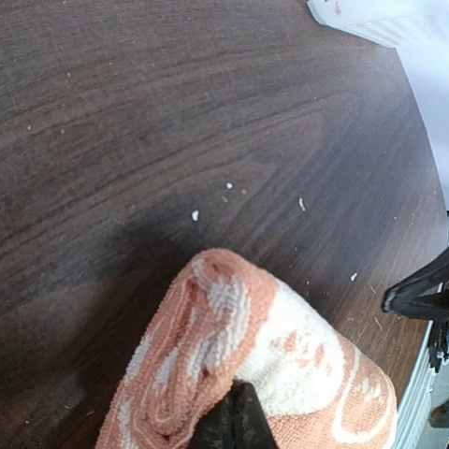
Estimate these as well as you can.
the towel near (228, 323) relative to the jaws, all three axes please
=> Left by 0.0 inches / up by 1.4 inches / back by 0.1 inches
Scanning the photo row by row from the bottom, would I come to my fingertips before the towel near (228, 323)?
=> Yes
